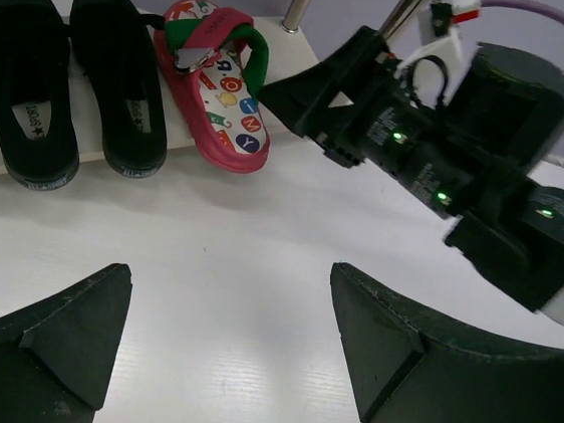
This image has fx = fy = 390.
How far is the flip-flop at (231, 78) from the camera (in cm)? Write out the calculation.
True size ≈ 11.5 cm
Edges: (177, 104), (267, 63)
Size in the image = √((267 - 177)² + (104 - 63)²) = 99 px
Depth = focal length × true size / size in the image = 390 × 11.5 / 99 = 45.3 cm
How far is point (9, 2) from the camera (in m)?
0.398
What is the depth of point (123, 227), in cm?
45.5
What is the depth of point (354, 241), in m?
0.551
